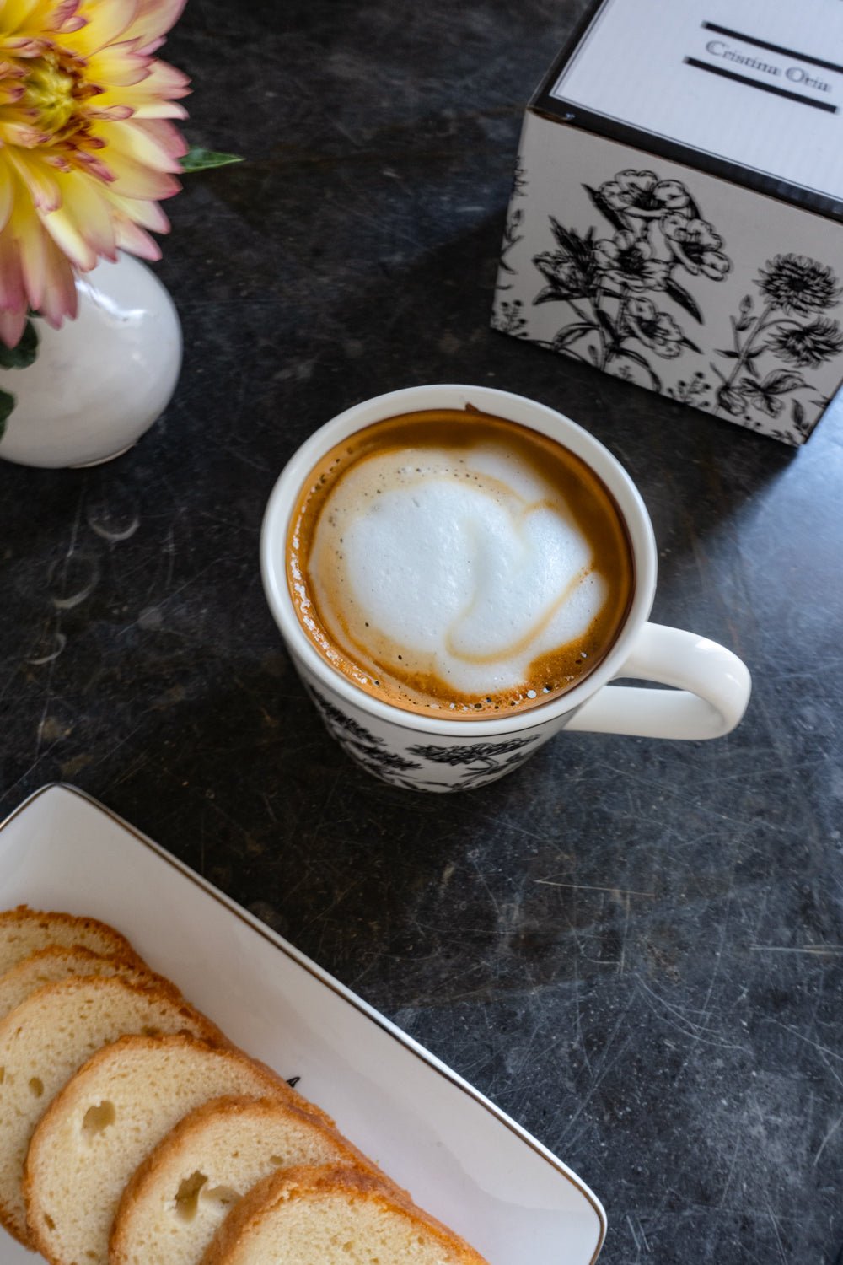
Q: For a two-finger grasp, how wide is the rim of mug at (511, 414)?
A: 91 mm.
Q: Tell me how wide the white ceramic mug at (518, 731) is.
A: 88 mm.
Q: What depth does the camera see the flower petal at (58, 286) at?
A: 329 mm.
